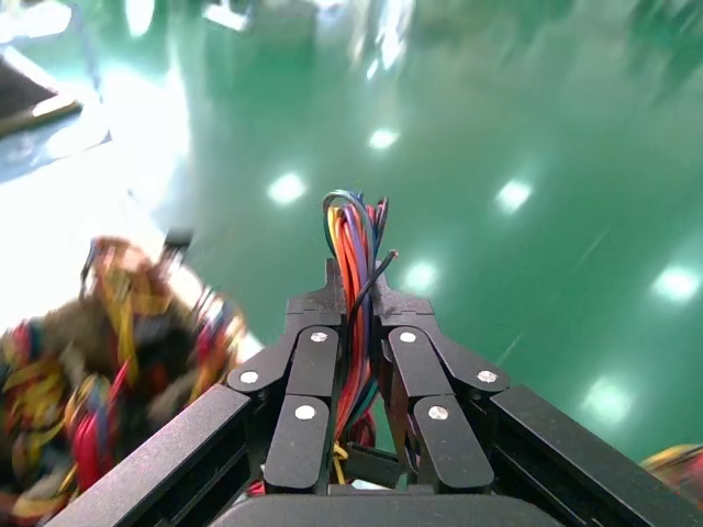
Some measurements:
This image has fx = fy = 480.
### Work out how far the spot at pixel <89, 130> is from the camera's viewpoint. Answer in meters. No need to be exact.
1.55m

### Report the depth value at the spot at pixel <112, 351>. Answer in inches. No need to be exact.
14in

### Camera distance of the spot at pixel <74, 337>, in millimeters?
349mm

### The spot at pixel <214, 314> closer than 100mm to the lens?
Nope

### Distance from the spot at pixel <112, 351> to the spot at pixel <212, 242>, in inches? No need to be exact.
56in

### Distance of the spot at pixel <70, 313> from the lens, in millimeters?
345mm

